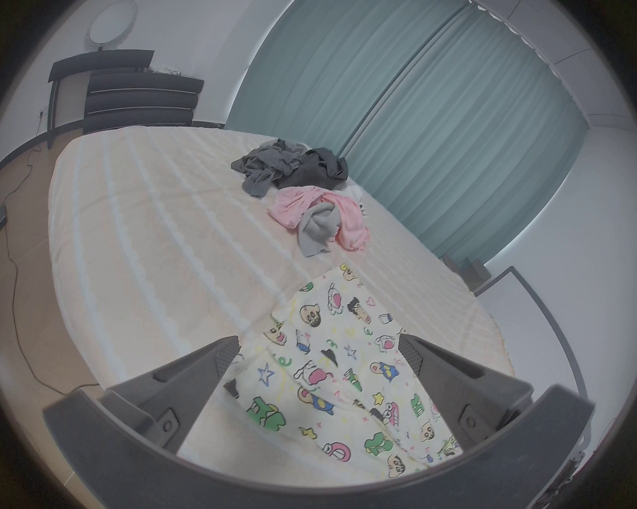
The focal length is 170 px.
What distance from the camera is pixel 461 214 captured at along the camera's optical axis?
121.8 cm

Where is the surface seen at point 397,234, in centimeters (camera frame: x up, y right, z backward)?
(11.3, 45.7, -92.9)

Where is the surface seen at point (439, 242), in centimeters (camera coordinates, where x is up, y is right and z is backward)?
(11.6, 113.8, -141.1)

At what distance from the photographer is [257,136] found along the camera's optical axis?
0.812 meters

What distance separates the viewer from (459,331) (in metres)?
0.546

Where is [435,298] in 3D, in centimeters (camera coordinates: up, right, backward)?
(-19.0, 50.4, -63.5)

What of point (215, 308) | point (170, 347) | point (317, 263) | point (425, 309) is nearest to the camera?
point (170, 347)

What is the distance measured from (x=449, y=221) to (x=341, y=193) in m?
1.362

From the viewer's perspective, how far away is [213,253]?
0.248 metres

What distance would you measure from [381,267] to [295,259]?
0.313 meters

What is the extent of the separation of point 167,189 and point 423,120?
1.690 m

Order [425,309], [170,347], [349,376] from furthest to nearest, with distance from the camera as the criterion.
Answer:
[425,309]
[349,376]
[170,347]

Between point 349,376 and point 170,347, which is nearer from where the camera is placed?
point 170,347

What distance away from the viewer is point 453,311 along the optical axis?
25.95 inches

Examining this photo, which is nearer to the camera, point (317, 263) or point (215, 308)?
point (215, 308)

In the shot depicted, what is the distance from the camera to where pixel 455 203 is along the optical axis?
1209 mm

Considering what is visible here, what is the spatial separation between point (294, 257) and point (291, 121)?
5.775ft

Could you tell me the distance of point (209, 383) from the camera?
0.061 metres

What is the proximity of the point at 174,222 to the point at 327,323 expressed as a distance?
31.3cm

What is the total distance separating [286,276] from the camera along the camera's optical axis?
0.993ft

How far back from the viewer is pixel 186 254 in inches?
8.60

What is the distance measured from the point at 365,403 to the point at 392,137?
1.663m

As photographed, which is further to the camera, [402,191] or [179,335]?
[402,191]
